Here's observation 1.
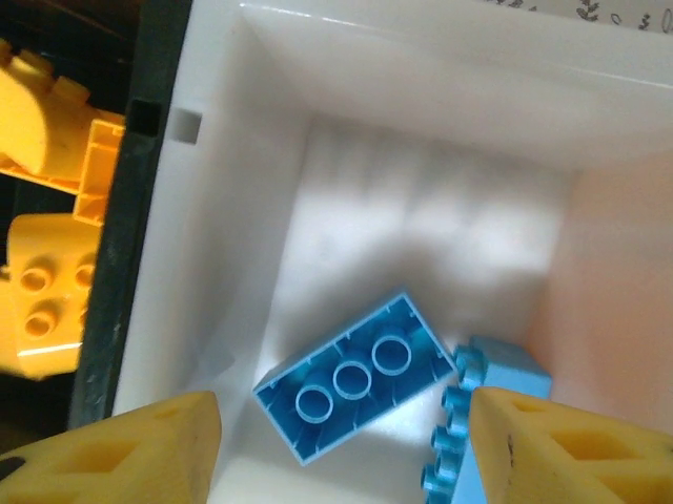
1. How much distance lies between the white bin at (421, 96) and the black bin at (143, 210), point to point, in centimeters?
7.4 cm
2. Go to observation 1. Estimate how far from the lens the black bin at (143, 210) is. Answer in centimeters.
8.6 cm
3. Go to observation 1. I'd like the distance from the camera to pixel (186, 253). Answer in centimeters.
8.6 cm
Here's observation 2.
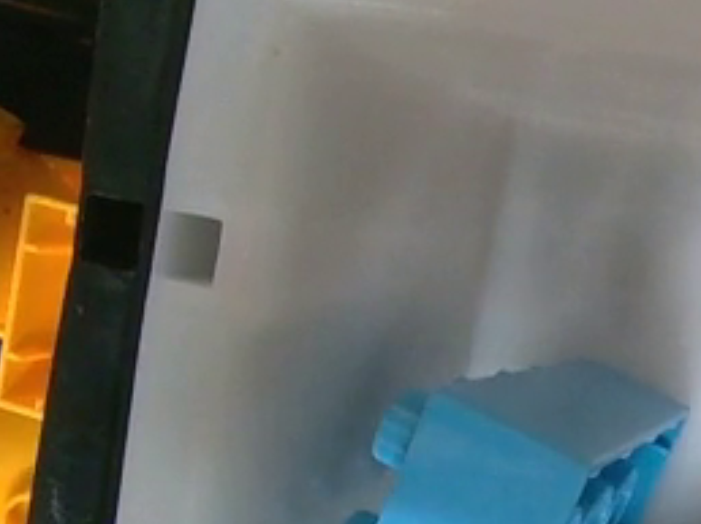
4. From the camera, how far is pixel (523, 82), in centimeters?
12.8 cm
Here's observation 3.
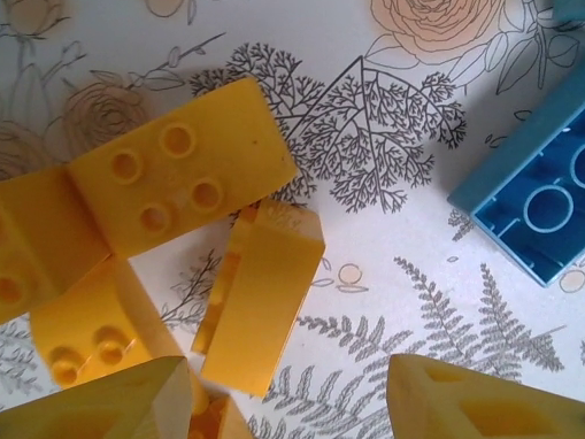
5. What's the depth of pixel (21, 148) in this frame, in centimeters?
13.8 cm
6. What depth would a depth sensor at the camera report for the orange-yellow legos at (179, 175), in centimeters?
12.0 cm
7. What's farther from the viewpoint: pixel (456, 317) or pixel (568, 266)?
pixel (456, 317)
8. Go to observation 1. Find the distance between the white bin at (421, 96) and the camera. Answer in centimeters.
10.8 cm
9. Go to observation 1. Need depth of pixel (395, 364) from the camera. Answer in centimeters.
13.6 cm
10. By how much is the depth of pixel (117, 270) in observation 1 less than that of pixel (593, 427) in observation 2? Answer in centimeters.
3.7 cm
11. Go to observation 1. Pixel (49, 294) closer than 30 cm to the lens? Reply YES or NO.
YES
